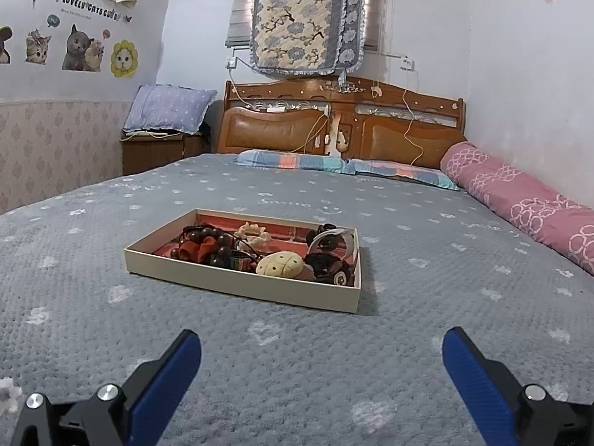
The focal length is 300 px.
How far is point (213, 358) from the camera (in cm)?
25.1
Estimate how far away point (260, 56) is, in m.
1.878
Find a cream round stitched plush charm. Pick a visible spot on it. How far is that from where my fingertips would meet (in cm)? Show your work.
Where the fingertips would meet: at (323, 325), depth: about 12.9 cm
Cream round stitched plush charm: at (279, 264), depth: about 37.7 cm
Ahead = object depth - fingertip depth = 37.7 - 12.9 = 24.8 cm
Right of the fingertips: about -5.3 cm
Down from the fingertips: about -0.8 cm
Distance = sqrt(ahead^2 + right^2 + down^2) = sqrt(24.8^2 + (-5.3)^2 + (-0.8)^2) = 25.4 cm
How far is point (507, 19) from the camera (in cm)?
113.0
